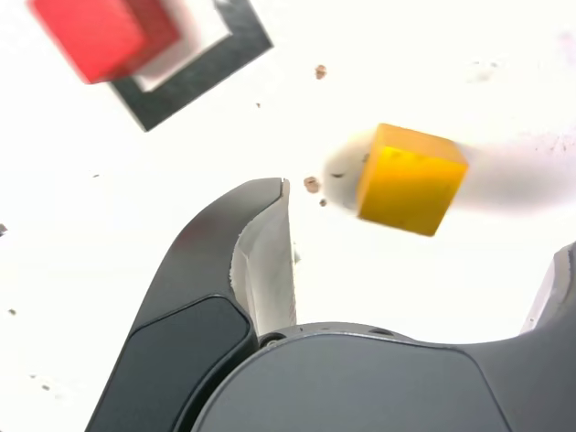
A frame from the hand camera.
Q1. How far is point <137, 182> from me, looking through this camera in centimeters? No need to be exact.
A1. 24

Q2. What distance separates point <65, 113> from the camera in centimeters? No need to be exact.
A2. 22

Q3. Please tell me the depth of point <201, 78> as seen from the camera. [centimeters] No need to be exact.
A3. 20

Q4. More than 40cm between the camera and point <190, 52>?
A4. no

